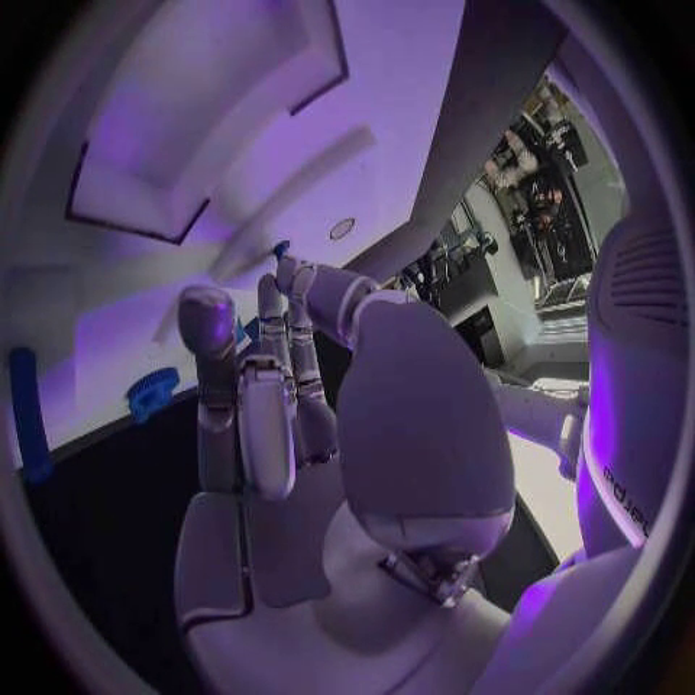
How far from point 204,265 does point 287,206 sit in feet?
0.174

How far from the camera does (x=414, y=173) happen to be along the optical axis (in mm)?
130

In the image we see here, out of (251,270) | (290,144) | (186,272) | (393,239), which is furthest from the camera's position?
(393,239)

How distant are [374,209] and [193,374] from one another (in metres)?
0.279

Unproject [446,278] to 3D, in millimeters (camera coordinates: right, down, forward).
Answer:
(763, -400, 1292)

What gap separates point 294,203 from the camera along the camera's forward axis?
8.9 cm

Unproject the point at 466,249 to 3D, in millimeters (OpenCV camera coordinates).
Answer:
(937, -586, 1239)

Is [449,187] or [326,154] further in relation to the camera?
[449,187]

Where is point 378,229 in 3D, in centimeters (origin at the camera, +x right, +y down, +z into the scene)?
(3.9, -10.3, 19.9)

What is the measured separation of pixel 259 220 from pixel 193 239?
3.4 cm

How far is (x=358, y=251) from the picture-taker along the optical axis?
223mm

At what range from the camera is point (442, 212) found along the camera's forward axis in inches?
10.80

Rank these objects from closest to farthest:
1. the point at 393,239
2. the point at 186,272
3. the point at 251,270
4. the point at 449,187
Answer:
the point at 186,272
the point at 251,270
the point at 449,187
the point at 393,239

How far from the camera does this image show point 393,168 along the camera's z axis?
11.2 centimetres

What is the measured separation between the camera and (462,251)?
1.243 meters

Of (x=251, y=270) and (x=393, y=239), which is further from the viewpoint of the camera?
(x=393, y=239)

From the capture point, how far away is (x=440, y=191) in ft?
0.648

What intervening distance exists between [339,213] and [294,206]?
44mm

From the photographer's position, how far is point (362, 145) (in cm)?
8.2

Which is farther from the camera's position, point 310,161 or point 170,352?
point 170,352

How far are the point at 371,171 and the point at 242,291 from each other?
11.4cm

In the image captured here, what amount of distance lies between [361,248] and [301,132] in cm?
16.7

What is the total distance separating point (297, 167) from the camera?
0.241 ft
